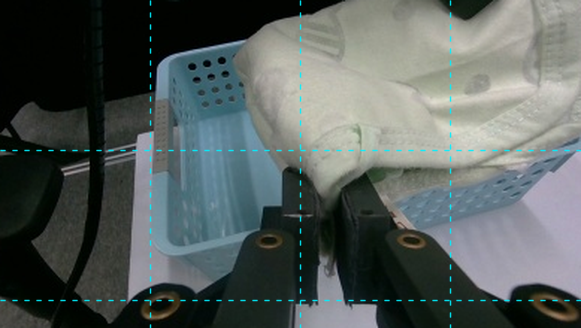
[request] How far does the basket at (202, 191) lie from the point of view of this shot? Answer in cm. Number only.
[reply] 30.3
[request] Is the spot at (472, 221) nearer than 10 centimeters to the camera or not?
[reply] no
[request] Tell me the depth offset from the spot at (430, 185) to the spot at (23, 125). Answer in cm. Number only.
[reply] 133.3
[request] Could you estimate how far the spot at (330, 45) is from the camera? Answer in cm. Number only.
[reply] 12.1
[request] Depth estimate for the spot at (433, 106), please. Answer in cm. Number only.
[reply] 11.2
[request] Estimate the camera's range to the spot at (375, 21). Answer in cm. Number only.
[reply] 11.6
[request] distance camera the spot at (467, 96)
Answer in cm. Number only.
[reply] 11.0
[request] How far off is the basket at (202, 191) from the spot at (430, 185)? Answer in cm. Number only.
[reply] 23.7
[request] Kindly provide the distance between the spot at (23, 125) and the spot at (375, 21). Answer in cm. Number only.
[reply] 179.8
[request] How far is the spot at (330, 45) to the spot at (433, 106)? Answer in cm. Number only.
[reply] 4.3
